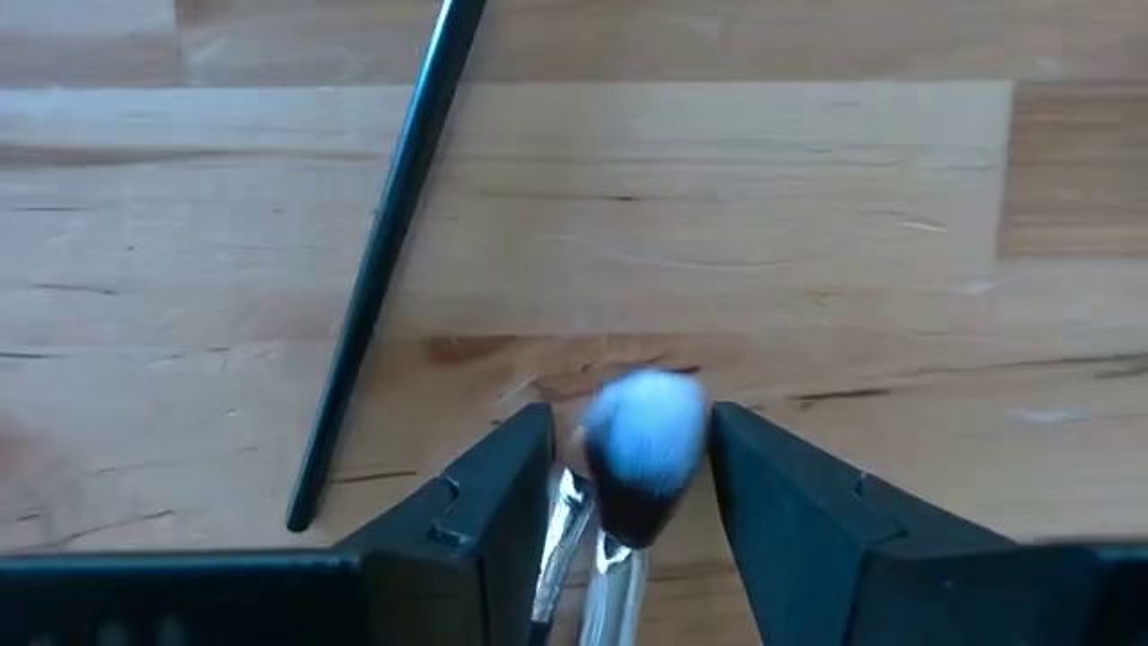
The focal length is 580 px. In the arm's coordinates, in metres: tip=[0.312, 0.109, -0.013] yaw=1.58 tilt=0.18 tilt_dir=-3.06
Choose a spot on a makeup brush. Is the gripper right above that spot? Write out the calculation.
Makeup brush: at (643, 422)
Where the gripper would land: (640, 424)
Offset right in the image ~ -0.001 m
Offset up in the image ~ 0.004 m
Image right, in the arm's axes = (cos(yaw), sin(yaw)) = (cos(1.58), sin(1.58)) = (-0.009, 1.000)
Image up, in the arm's axes = (-sin(yaw), cos(yaw)) = (-1.000, -0.009)
Move = offset right * image right + offset up * image up = -0.001 * (-0.009, 1.000) + 0.004 * (-1.000, -0.009) = (-0.004, -0.001) m
Goal = tip + move = (0.312, 0.109) + (-0.004, -0.001) = (0.308, 0.108) m
Distance to move = sqrt((-0.004)**2 + (-0.001)**2) = 0.004 m
Lined up (within 0.02 m)? 0.004 < 0.02, so yes
